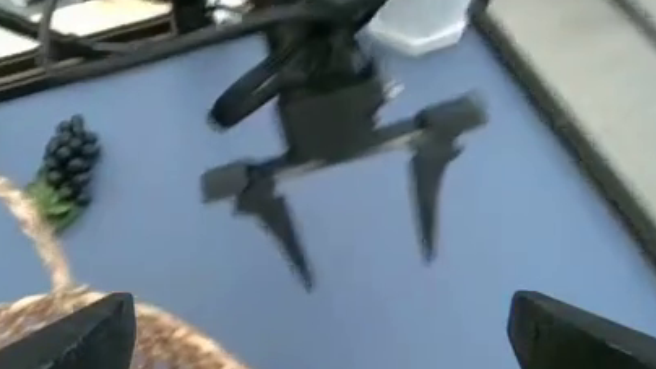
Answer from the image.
Please verify whether the lens is less than 1000mm from the surface at (382, 39).
yes
Of the two, the surface at (635, 249) and the surface at (616, 8), which is closest to the camera?
surface at (635, 249)
Depth to the surface at (487, 54), please. Report lengths in millimeters. Number only.
715
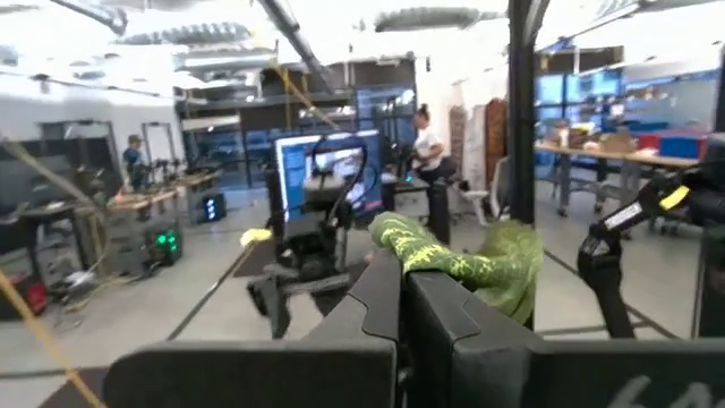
Please verify whether the lens is less than 8000mm from the surface at (236, 237).
yes
Of the two, the surface at (116, 112) and the surface at (340, 20), which is closest to the camera?
surface at (340, 20)
Depth to the surface at (92, 384), please. Report lengths in millimeters. Number only.
2444
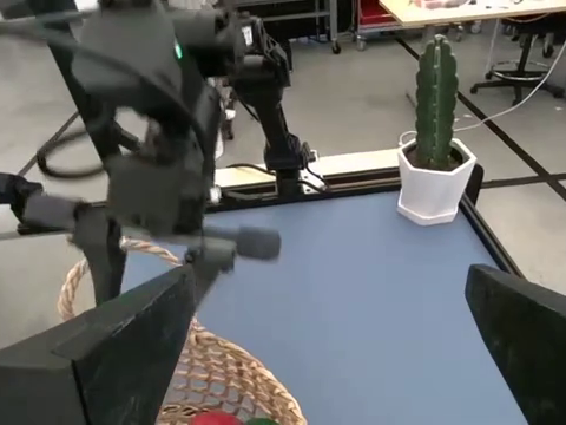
Please verify whether the lens is less than 8500mm from the surface at (363, 40).
yes
Of the two, the surface at (295, 86) and the surface at (558, 316), which is closest to the camera?
surface at (558, 316)
Depth to the surface at (438, 99), please. Report lengths in millimeters. Number only.
640
